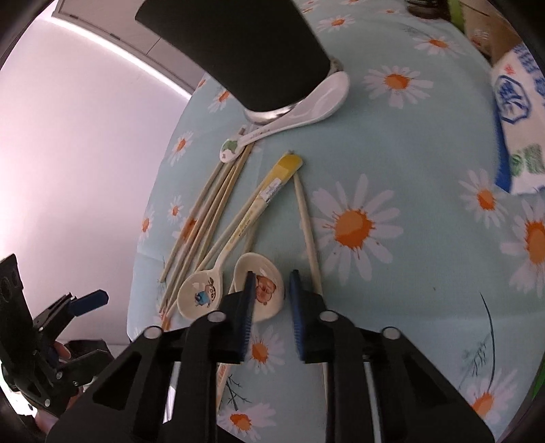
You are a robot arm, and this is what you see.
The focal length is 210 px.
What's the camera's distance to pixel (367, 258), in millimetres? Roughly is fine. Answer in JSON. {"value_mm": 108}
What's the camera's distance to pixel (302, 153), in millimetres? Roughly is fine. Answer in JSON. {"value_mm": 152}
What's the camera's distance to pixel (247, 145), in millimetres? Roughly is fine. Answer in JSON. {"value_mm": 185}
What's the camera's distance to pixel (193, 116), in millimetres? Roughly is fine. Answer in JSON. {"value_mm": 293}
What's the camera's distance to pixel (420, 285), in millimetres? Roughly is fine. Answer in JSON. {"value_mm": 86}
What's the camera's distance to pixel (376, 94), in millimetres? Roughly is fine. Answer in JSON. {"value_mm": 127}
